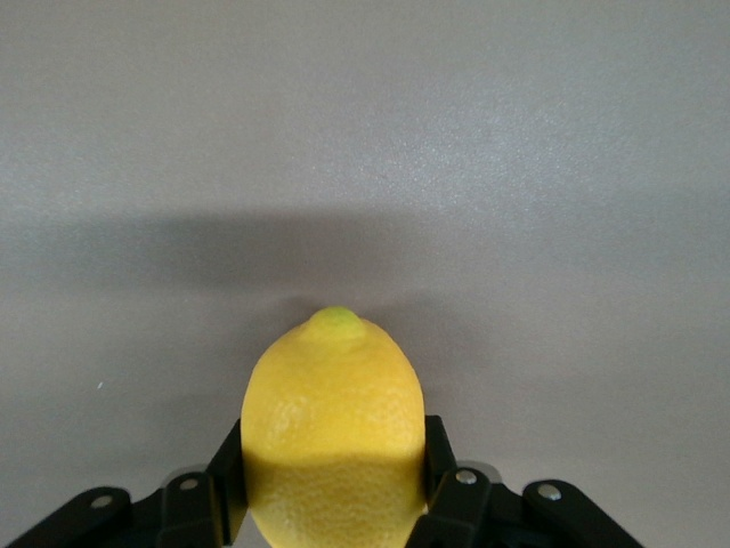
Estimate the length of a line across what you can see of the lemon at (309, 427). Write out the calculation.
Physical size ≈ 5.6 cm
Edge pixels: (241, 427), (423, 427)
Apparent size = 423 - 241 = 182 px
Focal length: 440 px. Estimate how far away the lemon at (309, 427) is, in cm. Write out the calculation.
Distance from the camera = focal length * physical size / apparent size = 440 * 5.6 / 182 = 13.5 cm
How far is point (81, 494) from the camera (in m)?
0.105
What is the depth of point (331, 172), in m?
0.171
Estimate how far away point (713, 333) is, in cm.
18.1
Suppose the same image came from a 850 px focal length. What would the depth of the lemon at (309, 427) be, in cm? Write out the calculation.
Distance from the camera = focal length * physical size / apparent size = 850 * 5.6 / 182 = 26.2 cm
